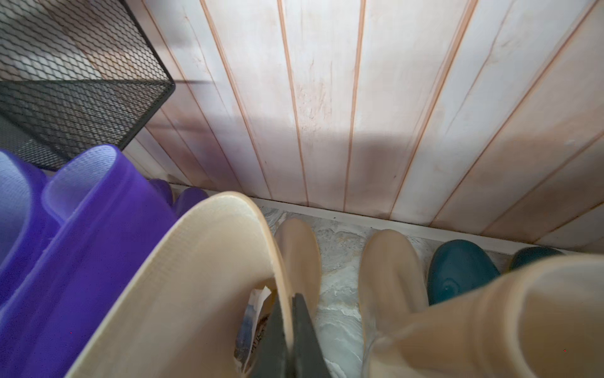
Find out if the surface at (463, 25) is farther than 0.096 m from the camera
A. No
B. Yes
Answer:
B. Yes
For this image, determine the depth of the surface at (534, 84).
A. 0.090 m
B. 0.180 m
Answer:
B. 0.180 m
Which sits in front relative to the camera, the surface at (480, 60) or the surface at (456, 117)?
A. the surface at (480, 60)
B. the surface at (456, 117)
Answer:
A. the surface at (480, 60)
What is the Euclidean distance between the surface at (534, 84) and the surface at (473, 239)?
A. 0.221 m
B. 0.319 m
Answer:
A. 0.221 m
distance camera the surface at (473, 239)
A. 0.320 m
B. 0.198 m
Answer:
A. 0.320 m
